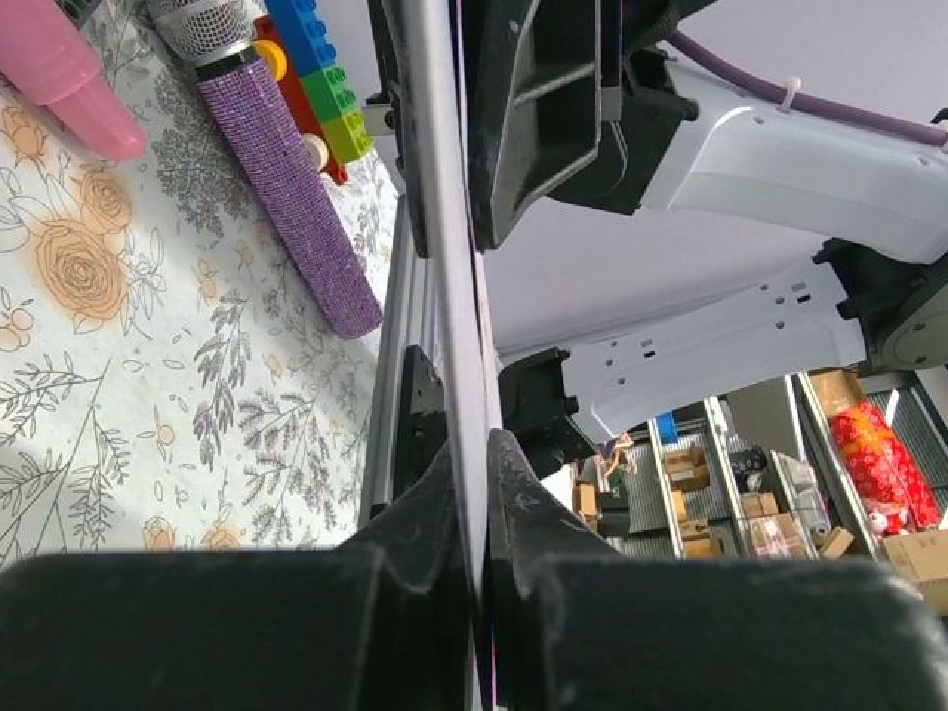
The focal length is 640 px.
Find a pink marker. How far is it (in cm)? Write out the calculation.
Location: (94, 111)
Edges: (21, 93), (79, 37)
Span in the image = sqrt((79 - 21)^2 + (93 - 37)^2) = 81 px
True span: about 3.1 cm
Distance = focal length * true span / span in the image = 640 * 3.1 / 81 = 24.5 cm
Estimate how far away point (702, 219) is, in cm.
75.9
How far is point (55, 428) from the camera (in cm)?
23.2
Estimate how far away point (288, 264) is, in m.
0.420
